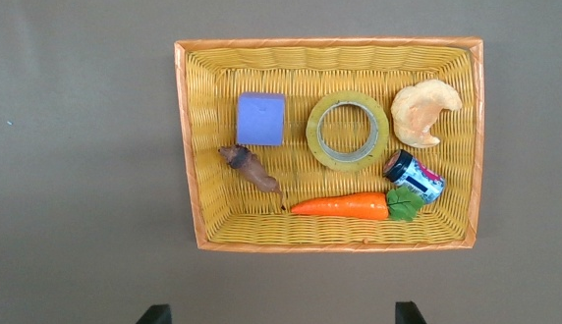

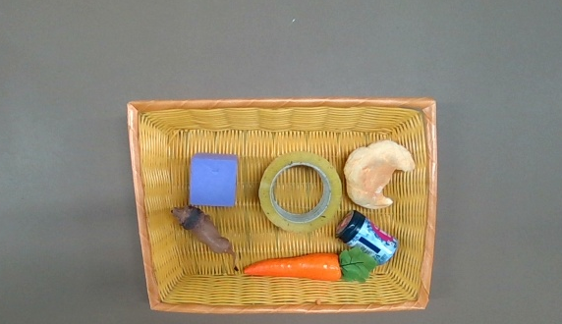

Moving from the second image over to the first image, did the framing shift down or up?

down

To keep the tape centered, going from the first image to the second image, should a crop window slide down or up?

down

